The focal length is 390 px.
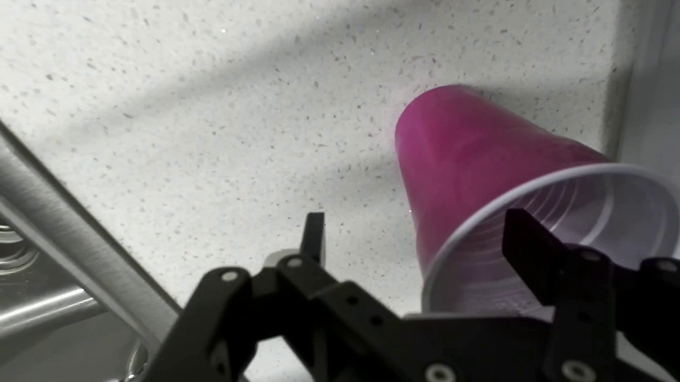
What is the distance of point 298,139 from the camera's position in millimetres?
225

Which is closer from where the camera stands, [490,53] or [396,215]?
[490,53]

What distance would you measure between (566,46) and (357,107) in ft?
0.387

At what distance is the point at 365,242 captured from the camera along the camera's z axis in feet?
0.902

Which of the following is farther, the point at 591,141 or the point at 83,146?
the point at 591,141

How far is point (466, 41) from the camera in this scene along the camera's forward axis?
0.203 meters

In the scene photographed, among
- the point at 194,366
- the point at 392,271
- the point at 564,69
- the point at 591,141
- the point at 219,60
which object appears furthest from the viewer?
the point at 392,271

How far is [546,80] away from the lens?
221mm

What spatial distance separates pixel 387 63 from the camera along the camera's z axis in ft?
0.674

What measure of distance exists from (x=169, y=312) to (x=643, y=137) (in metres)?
0.349

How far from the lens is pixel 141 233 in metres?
0.251

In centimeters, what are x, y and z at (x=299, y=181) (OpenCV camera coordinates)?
(-2.7, -0.3, 24.1)

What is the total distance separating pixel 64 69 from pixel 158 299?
0.169 meters

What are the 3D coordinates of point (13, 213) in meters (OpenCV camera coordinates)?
(-0.198, 0.016, 0.232)

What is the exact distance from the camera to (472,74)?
0.701 ft

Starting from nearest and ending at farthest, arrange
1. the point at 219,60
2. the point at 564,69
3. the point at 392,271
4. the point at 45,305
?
the point at 219,60, the point at 564,69, the point at 392,271, the point at 45,305

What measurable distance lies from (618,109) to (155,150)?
0.275m

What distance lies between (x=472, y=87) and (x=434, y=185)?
0.099 meters

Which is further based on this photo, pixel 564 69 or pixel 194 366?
pixel 564 69

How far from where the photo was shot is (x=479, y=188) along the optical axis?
12.3 centimetres

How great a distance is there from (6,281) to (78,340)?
118 mm

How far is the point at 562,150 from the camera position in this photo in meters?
0.125

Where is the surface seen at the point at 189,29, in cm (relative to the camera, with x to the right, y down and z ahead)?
(-7.4, -7.5, 18.6)
